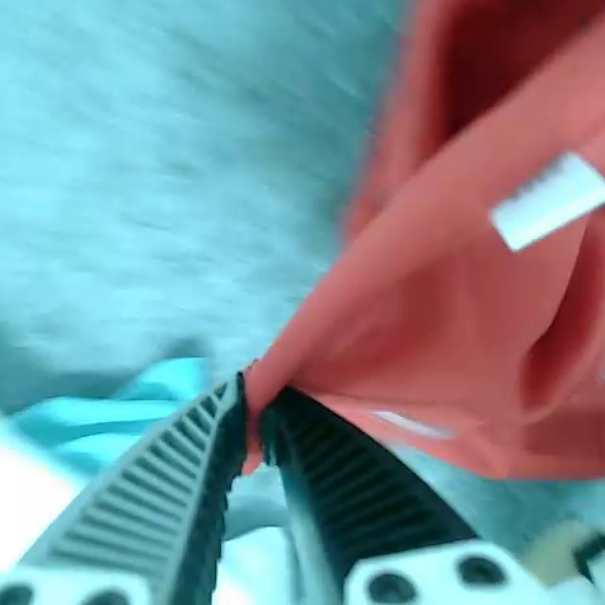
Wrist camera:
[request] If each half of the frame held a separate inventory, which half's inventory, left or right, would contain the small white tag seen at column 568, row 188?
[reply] right
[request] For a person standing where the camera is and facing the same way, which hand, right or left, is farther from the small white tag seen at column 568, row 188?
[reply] left
